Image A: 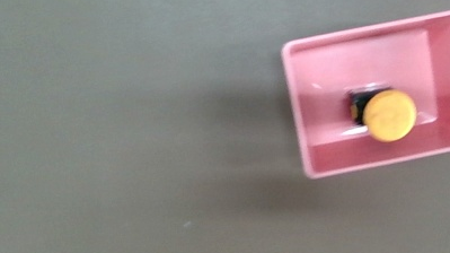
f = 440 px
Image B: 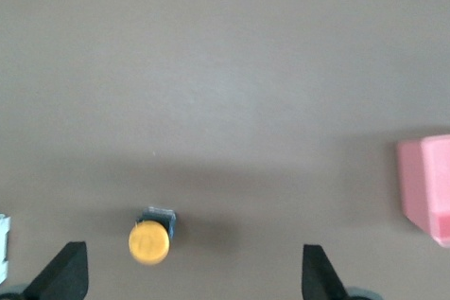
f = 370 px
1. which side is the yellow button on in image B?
left
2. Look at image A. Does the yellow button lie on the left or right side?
right
